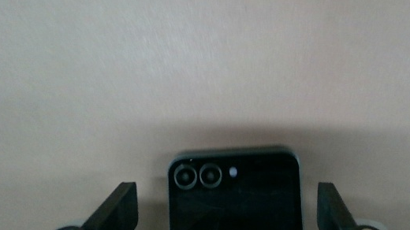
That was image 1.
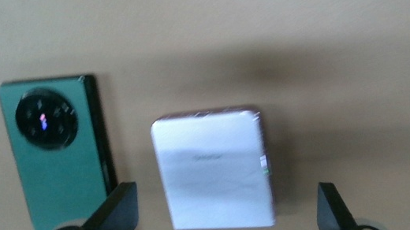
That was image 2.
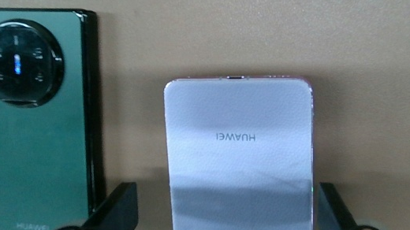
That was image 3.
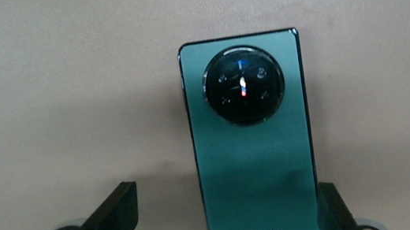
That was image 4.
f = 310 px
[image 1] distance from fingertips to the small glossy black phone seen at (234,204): 9 millimeters
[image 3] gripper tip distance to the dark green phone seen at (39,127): 108 millimeters
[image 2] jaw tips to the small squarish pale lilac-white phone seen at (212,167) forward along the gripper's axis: 43 millimeters
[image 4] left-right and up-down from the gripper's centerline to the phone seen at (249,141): right 12 millimeters, then up 21 millimeters
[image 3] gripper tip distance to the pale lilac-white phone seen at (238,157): 24 millimeters
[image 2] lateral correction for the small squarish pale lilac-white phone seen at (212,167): left
